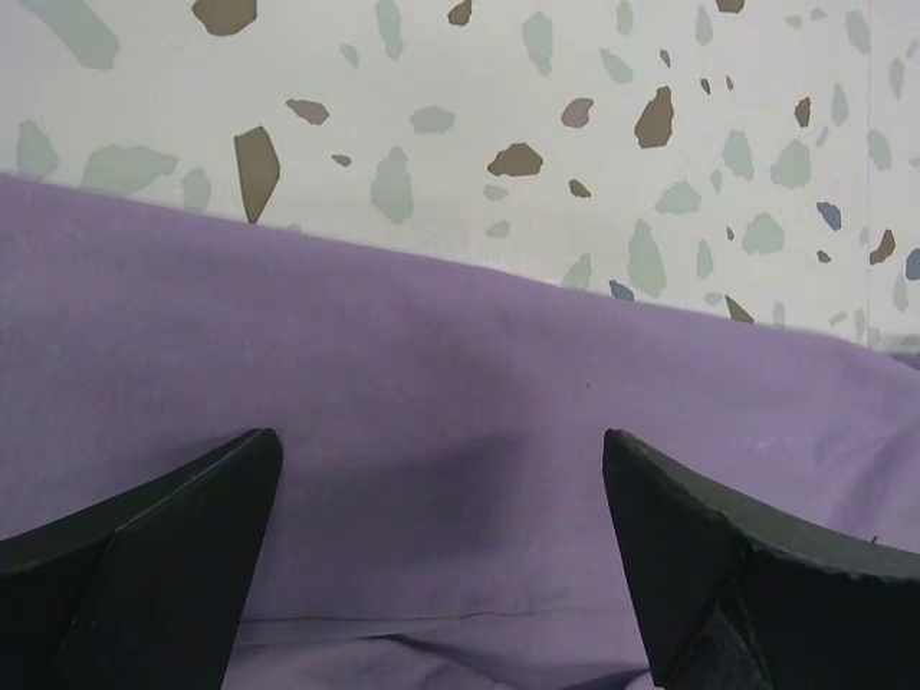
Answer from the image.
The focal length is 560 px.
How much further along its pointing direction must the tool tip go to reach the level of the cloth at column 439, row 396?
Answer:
21 millimeters
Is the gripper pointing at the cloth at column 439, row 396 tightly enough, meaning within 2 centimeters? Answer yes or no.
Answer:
Yes
